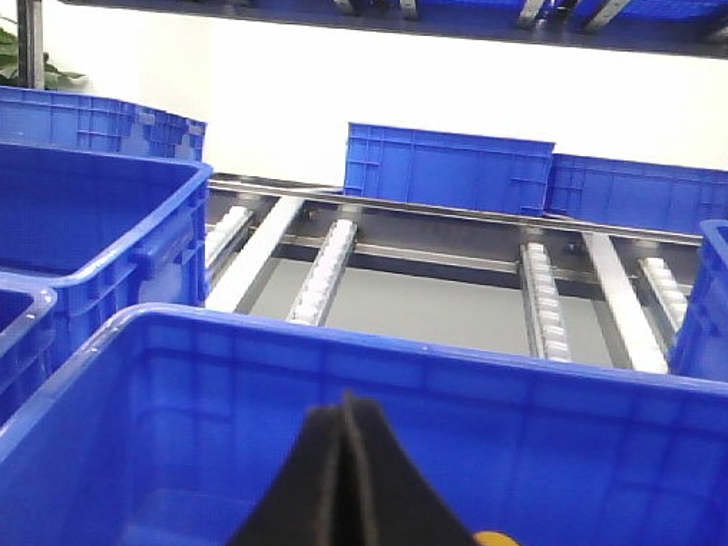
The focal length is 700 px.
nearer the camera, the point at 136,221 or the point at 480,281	point at 136,221
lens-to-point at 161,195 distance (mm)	808
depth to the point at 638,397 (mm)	468
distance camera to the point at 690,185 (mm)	1811
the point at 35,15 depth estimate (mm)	2014
